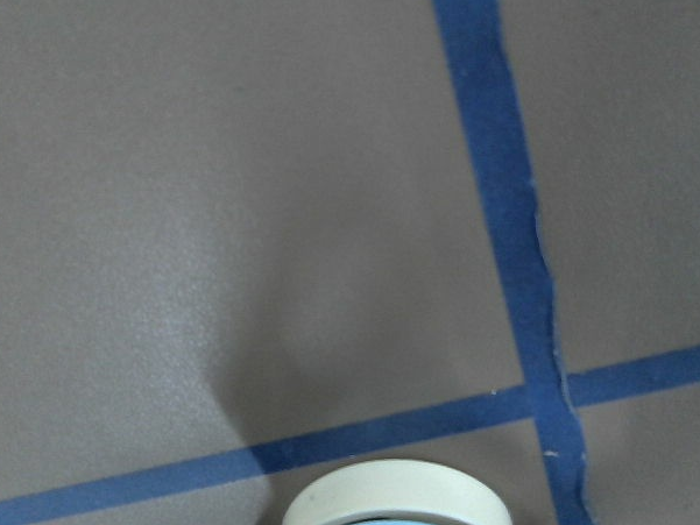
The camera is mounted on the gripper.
camera to point (412, 66) distance pls
A rough figure will do. Maybe 4 inches.
Say which is nearer to the lens: point (638, 87) or point (325, 482). It's point (638, 87).
What's the range from the camera to point (43, 184)? A rough figure will do. That's 4 inches.
